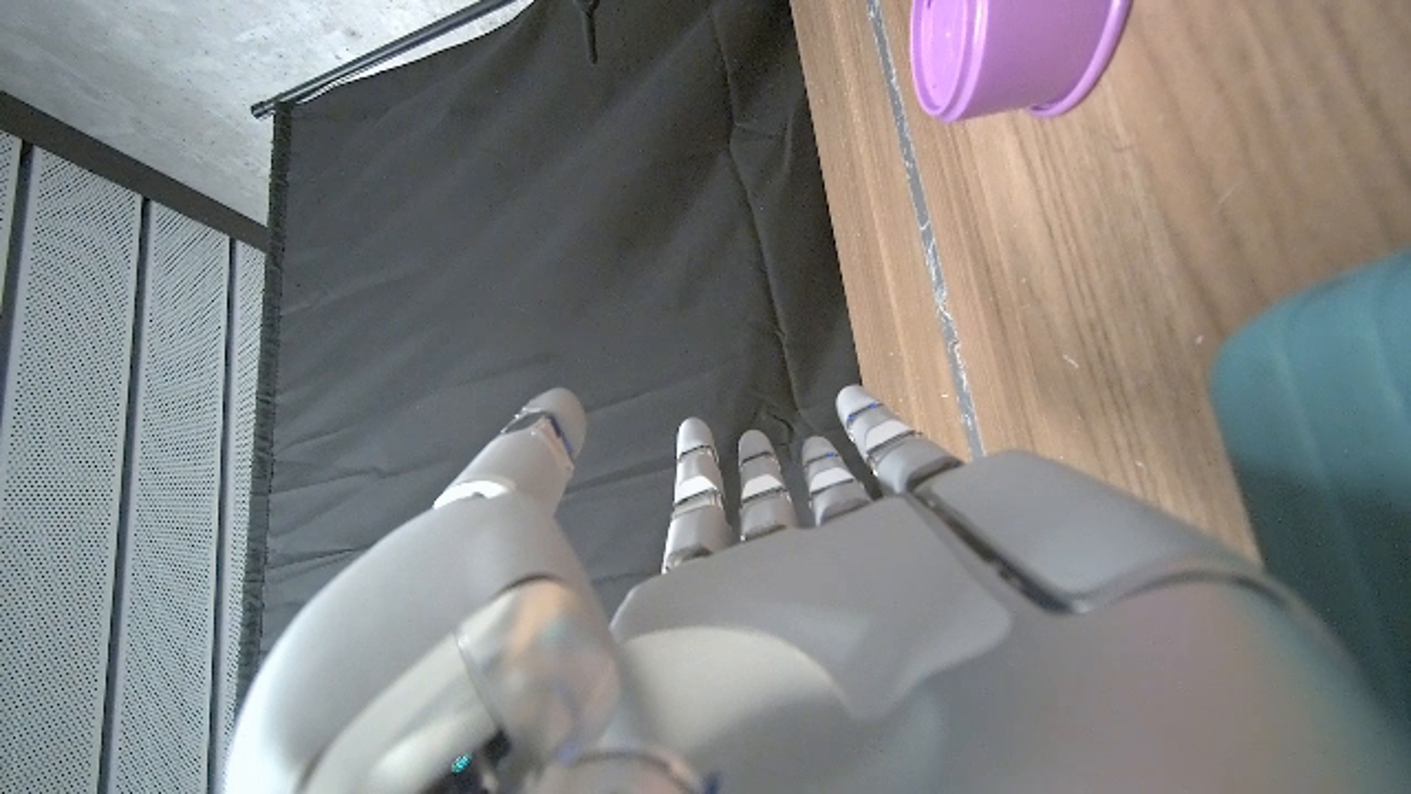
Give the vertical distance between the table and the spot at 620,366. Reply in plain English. Its height is 11.1 inches.
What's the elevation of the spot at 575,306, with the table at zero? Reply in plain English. Its height is 13.2 inches.
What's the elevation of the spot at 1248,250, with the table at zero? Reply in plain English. It's 0.0 inches up.
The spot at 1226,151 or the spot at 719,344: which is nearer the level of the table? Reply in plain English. It's the spot at 1226,151.
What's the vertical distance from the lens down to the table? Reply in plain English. The camera is at 4.6 inches.
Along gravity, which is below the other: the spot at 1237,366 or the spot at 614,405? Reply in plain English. The spot at 1237,366 is lower.
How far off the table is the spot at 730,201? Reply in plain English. It's 4.4 inches up.
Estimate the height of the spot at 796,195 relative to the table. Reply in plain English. Its height is 1.2 inches.
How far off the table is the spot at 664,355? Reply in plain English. It's 8.8 inches up.
